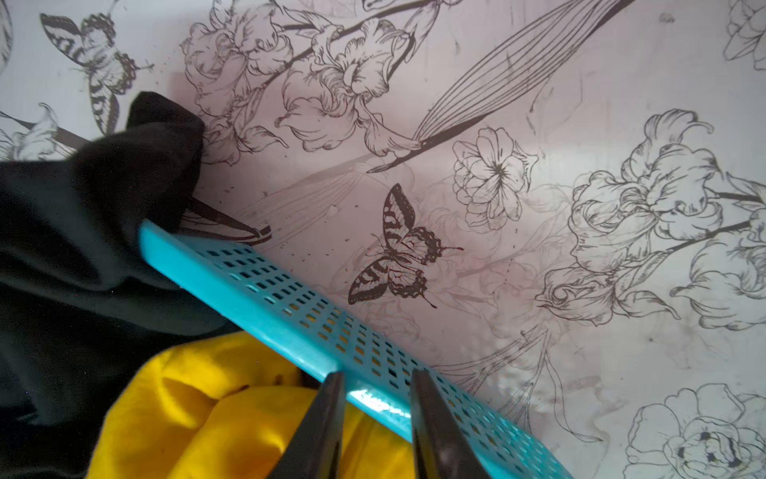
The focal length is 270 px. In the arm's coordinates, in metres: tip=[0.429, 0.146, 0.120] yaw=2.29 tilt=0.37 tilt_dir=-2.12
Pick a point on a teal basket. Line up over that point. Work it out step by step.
Teal basket: at (277, 325)
Spot straight below the gripper: (378, 388)
Gap right in the picture ~ -0.035 m
Gap up in the picture ~ 0.020 m
Picture right, in the arm's axes = (cos(yaw), sin(yaw)) = (cos(2.29), sin(2.29)) = (-0.659, 0.752)
Picture up, in the arm's axes = (-sin(yaw), cos(yaw)) = (-0.752, -0.659)
Move = gap right * picture right + gap up * picture up = -0.035 * (-0.659, 0.752) + 0.020 * (-0.752, -0.659) = (0.008, -0.040) m
Goal = tip + move = (0.429, 0.146) + (0.008, -0.040) = (0.437, 0.106) m
Length of the move = sqrt(0.008**2 + (-0.040)**2) = 0.041 m
Lined up before moving (within 0.02 m)? 0.041 >= 0.02, so no
